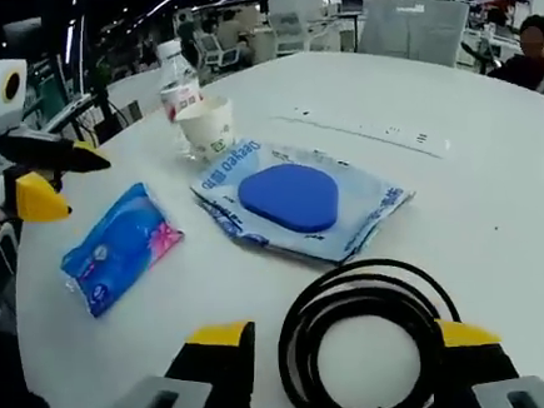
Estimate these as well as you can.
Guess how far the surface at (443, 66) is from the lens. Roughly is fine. 66 cm.
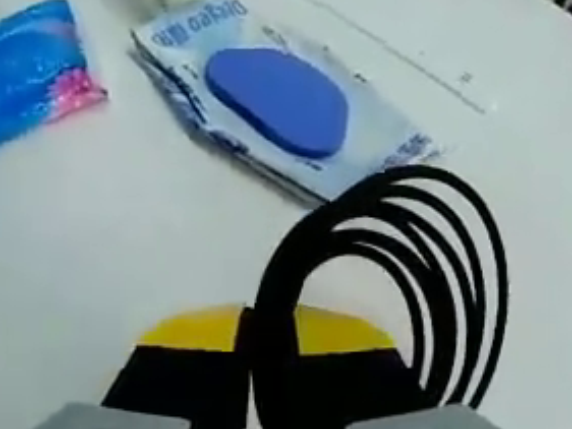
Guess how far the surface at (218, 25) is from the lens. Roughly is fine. 31 cm.
